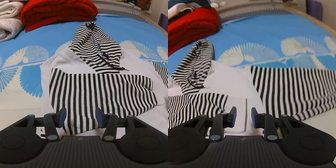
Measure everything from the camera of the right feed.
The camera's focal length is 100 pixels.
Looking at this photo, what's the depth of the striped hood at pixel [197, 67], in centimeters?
36.7 cm
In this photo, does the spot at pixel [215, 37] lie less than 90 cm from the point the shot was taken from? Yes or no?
yes
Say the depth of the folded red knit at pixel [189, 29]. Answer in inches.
20.5 in
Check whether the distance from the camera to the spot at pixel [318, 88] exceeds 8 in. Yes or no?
yes
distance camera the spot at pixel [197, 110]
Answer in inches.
10.1 in
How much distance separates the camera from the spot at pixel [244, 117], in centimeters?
24.3 cm
